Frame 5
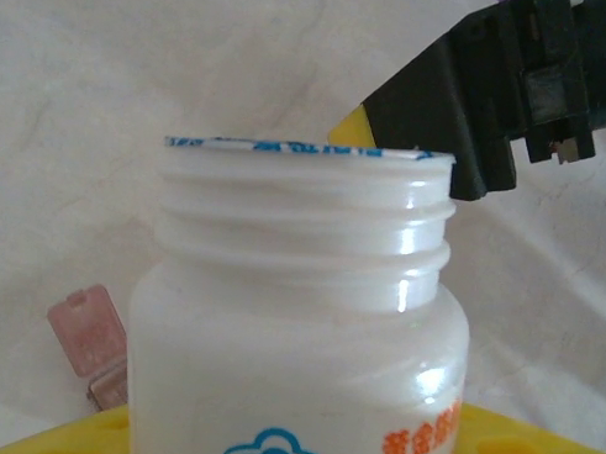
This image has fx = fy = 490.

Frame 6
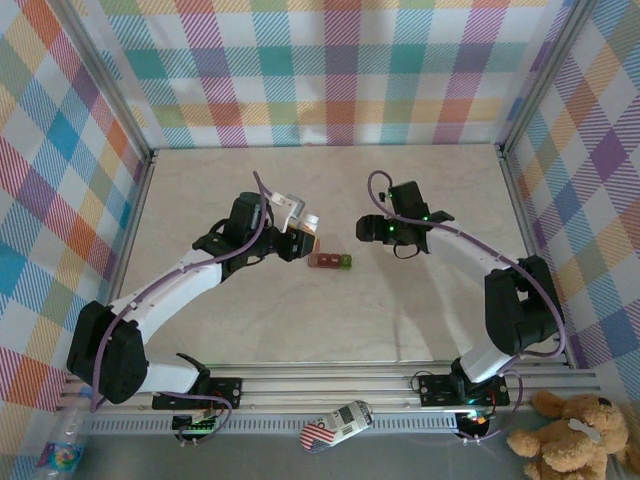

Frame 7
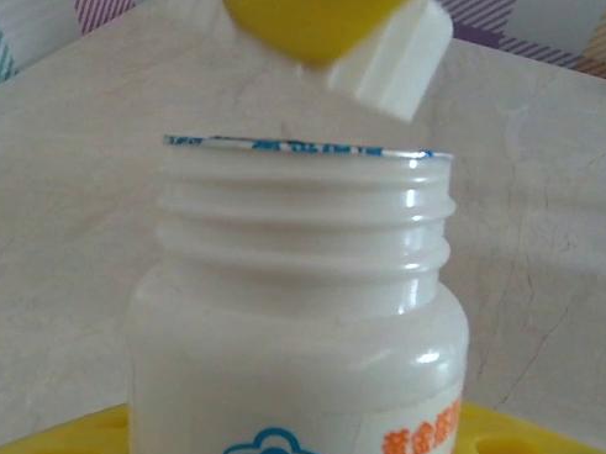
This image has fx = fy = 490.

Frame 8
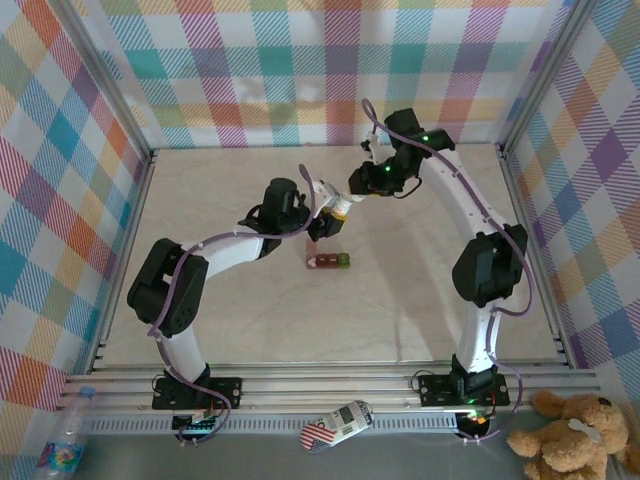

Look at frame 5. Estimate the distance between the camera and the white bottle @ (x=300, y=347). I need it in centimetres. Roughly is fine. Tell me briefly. Somewhere near 5cm.
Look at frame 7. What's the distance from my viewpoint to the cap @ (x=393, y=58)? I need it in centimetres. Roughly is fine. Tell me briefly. Its depth is about 6cm.
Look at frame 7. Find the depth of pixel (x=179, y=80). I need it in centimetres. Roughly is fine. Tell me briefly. Roughly 44cm from the viewpoint.
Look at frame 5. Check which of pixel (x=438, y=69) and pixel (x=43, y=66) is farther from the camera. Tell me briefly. It's pixel (x=43, y=66).
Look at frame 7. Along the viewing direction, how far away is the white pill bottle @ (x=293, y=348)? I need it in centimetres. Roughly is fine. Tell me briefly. Depth: 5cm.
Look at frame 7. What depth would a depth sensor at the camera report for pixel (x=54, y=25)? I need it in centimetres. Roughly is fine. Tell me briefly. Close to 47cm.
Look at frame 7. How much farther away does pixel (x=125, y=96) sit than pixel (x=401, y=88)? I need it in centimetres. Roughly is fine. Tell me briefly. I'd say 35cm.
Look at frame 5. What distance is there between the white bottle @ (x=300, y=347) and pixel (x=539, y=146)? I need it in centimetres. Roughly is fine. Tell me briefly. Approximately 19cm.
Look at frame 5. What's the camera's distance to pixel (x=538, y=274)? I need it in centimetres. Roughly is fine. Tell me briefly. Around 41cm.
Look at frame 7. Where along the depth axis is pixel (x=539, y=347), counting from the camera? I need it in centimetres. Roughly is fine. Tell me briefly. Somewhere near 28cm.
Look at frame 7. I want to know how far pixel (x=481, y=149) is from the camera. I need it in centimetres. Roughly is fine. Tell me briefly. Approximately 41cm.
